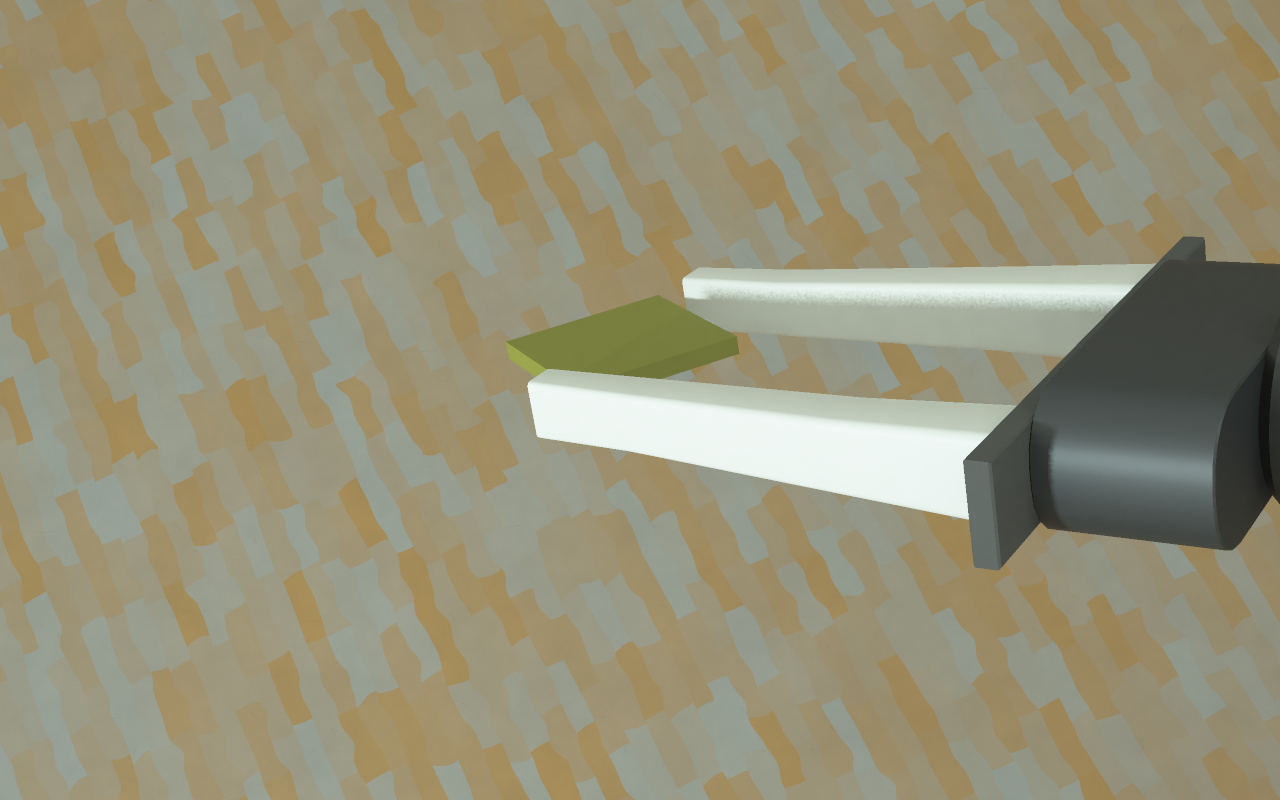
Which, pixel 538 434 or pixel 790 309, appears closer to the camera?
pixel 538 434

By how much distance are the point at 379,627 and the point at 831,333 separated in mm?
1118

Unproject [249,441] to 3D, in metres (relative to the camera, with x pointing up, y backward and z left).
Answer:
(-0.035, -1.651, 0.327)

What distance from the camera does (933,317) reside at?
1.618 feet

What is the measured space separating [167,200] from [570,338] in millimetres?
1305

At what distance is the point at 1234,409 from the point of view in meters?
0.384

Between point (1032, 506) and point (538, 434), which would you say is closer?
point (1032, 506)

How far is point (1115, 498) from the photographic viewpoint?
39.0 centimetres

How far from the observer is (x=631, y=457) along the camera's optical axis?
1.611m

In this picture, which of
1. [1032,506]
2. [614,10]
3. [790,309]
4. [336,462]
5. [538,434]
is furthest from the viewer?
[614,10]

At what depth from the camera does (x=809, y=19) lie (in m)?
1.745

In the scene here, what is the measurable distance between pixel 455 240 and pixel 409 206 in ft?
0.179

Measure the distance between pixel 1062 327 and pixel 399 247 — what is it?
127.1cm

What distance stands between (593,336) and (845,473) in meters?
0.110

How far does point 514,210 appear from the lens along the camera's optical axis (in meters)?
1.705

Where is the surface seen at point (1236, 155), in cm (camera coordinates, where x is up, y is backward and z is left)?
(20.5, -165.4, -50.0)

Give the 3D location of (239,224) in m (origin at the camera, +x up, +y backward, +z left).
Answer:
(0.154, -1.728, 0.351)

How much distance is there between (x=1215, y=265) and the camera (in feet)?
1.472

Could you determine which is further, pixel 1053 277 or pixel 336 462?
pixel 336 462

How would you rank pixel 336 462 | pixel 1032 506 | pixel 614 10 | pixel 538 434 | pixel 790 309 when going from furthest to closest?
pixel 614 10 > pixel 336 462 > pixel 790 309 > pixel 538 434 > pixel 1032 506

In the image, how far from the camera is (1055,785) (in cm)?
147.9

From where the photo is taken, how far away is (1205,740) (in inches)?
58.28

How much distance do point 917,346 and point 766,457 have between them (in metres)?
1.203
